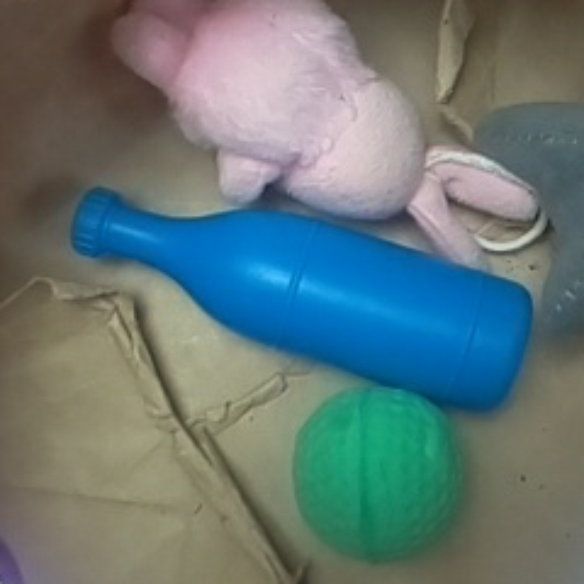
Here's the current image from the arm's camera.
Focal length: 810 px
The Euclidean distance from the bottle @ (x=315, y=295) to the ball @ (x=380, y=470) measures 4cm.
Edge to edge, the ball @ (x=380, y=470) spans 4cm.
